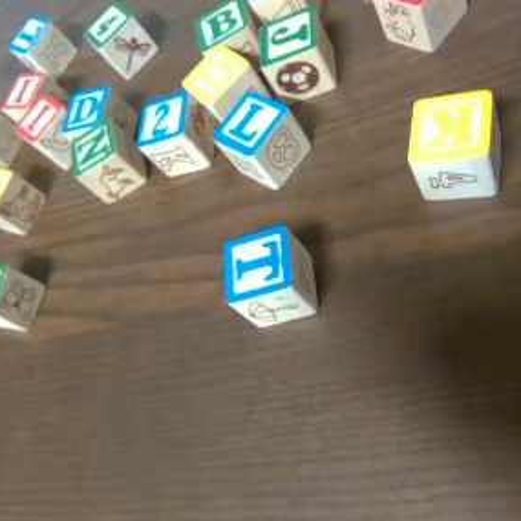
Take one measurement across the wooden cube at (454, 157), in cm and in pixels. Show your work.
Physical size ≈ 4.1 cm
Edge pixels: (449, 96), (458, 198)
Size in the image = √((458 − 449)² + (198 − 96)²) = 102 px
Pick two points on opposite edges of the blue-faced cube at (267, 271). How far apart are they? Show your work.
Physical size ≈ 4.1 cm
Edge pixels: (257, 232), (280, 323)
Size in the image = √((280 − 257)² + (323 − 232)²) = 94 px
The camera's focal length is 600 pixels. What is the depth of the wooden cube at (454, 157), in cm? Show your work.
Depth = focal length × physical size ÷ size in the image = 600 × 4.1 ÷ 102 = 24.1 cm
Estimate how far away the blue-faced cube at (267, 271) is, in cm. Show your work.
Depth = focal length × physical size ÷ size in the image = 600 × 4.1 ÷ 94 = 26.2 cm
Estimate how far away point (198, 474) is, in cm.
25.7
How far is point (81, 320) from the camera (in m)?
0.326
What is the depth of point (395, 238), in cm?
25.6
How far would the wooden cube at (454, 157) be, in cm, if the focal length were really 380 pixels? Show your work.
Depth = focal length × physical size ÷ size in the image = 380 × 4.1 ÷ 102 = 15.3 cm
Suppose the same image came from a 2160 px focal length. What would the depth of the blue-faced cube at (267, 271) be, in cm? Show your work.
Depth = focal length × physical size ÷ size in the image = 2160 × 4.1 ÷ 94 = 94.2 cm
